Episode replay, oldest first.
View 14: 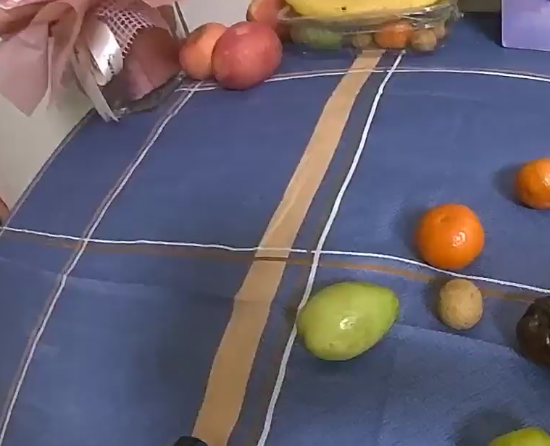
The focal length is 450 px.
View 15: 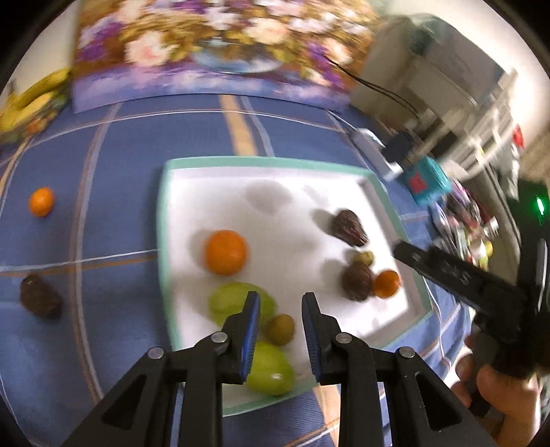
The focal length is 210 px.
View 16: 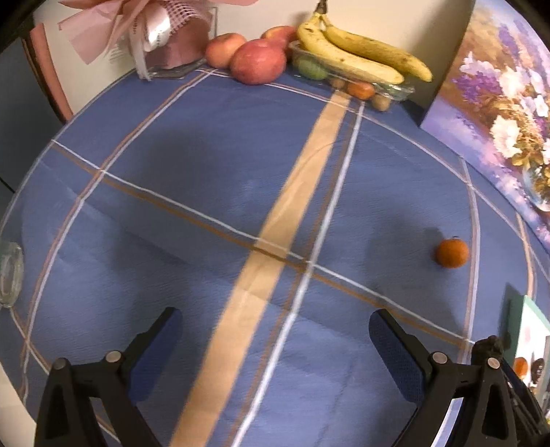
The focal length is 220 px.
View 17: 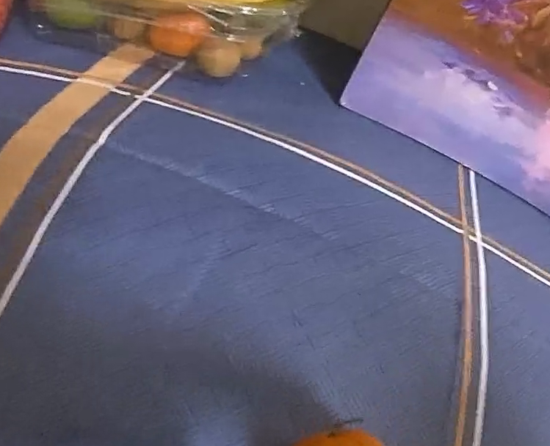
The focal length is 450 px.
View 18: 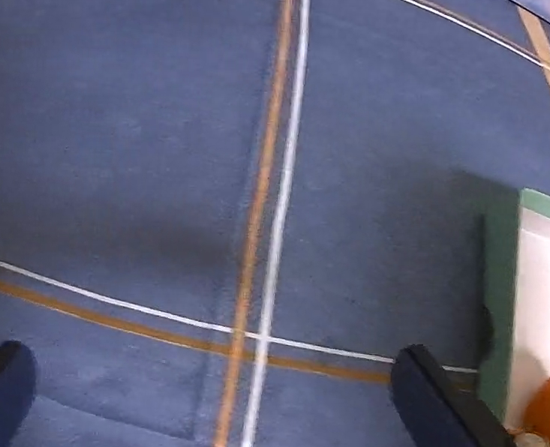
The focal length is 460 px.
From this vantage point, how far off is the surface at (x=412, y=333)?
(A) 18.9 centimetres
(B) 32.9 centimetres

(A) 18.9 centimetres

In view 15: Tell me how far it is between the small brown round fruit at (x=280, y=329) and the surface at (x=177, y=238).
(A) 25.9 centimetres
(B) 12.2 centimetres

(B) 12.2 centimetres

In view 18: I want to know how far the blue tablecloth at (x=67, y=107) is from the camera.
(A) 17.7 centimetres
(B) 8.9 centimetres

(A) 17.7 centimetres

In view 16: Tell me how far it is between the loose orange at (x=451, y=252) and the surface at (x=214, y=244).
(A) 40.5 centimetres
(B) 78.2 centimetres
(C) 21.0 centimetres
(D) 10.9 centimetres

(C) 21.0 centimetres

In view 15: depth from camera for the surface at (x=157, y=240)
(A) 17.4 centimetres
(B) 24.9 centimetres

(A) 17.4 centimetres

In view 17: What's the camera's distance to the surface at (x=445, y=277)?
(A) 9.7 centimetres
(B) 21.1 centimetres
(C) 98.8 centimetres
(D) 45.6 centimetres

(B) 21.1 centimetres

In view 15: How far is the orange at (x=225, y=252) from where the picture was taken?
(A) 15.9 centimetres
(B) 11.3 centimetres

(A) 15.9 centimetres

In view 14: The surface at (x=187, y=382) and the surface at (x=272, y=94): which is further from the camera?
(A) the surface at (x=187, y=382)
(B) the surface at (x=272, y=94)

(B) the surface at (x=272, y=94)

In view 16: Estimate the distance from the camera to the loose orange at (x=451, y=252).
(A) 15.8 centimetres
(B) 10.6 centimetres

(A) 15.8 centimetres

